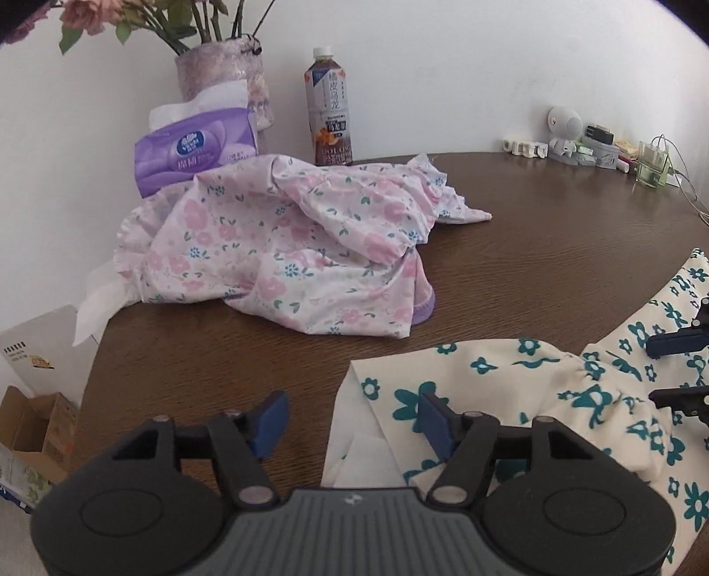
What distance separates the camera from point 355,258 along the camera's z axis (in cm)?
25.2

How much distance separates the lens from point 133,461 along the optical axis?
60 mm

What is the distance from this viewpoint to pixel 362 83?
1.516 feet

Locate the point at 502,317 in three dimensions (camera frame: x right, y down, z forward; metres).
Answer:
(0.113, -0.002, 0.233)

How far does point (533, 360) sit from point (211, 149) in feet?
1.106

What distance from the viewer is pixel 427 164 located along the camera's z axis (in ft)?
1.145

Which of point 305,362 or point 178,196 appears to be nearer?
point 305,362

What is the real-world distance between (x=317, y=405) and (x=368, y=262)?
0.384 ft

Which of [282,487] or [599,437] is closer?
[599,437]

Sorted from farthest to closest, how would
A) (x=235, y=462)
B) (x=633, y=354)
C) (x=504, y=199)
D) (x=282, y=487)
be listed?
(x=504, y=199), (x=633, y=354), (x=282, y=487), (x=235, y=462)

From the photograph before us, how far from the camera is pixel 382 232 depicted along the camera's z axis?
24.6cm

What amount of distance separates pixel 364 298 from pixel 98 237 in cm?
60.4

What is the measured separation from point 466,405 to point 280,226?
0.213m

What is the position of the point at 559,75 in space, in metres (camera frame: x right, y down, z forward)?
(0.478, -0.569, 0.490)

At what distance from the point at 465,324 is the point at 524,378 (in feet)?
0.300

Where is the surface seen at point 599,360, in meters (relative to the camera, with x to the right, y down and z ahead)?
(0.155, 0.025, 0.165)

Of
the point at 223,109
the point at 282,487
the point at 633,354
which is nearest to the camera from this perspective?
the point at 282,487

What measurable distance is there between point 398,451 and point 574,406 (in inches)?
3.59

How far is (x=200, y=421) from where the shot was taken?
0.607ft

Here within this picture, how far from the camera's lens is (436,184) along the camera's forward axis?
29.3 centimetres

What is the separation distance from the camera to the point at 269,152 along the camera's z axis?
0.498m

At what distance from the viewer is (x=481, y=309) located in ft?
0.795

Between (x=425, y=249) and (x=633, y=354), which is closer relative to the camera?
(x=633, y=354)
